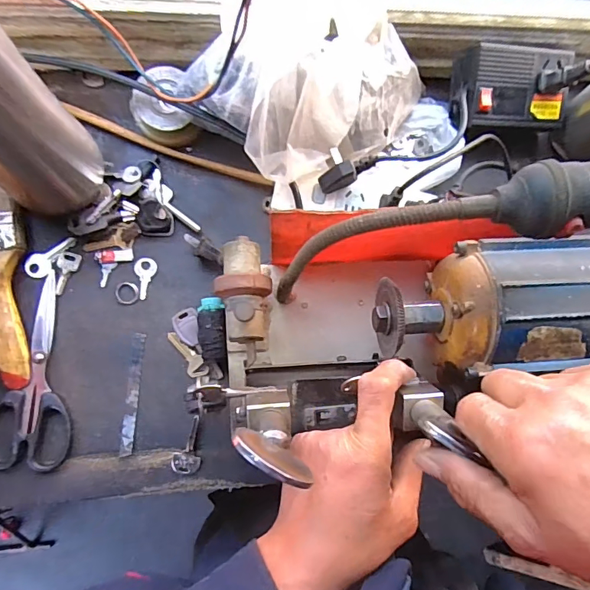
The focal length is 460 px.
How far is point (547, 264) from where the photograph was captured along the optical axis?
302mm

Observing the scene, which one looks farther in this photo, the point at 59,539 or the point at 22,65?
the point at 59,539

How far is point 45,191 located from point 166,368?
17.5 centimetres

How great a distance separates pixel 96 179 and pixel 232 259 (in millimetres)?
186

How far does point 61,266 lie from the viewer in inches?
16.50

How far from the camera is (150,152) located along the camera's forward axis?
44.6 cm

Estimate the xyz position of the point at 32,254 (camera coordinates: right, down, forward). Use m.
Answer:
(-0.232, -0.033, 0.422)

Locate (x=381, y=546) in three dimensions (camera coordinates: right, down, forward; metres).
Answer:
(0.052, 0.152, 0.260)

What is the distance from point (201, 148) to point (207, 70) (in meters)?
0.076

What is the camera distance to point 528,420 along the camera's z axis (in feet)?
0.617

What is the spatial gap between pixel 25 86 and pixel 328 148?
223 millimetres

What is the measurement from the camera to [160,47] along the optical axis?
427mm

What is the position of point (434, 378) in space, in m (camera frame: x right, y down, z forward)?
(0.120, 0.074, 0.387)

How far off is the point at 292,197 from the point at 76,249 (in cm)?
19.9

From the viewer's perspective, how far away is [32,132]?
338 mm

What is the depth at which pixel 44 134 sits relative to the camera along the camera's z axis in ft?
1.139

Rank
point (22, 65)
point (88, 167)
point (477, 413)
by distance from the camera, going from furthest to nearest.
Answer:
1. point (88, 167)
2. point (22, 65)
3. point (477, 413)

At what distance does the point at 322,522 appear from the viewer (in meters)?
0.261

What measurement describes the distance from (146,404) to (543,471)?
1.082 ft

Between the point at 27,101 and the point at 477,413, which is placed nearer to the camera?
the point at 477,413

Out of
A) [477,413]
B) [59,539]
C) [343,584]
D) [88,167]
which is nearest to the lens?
[477,413]

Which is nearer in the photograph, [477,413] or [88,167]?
[477,413]

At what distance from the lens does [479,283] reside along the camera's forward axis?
29.5 centimetres
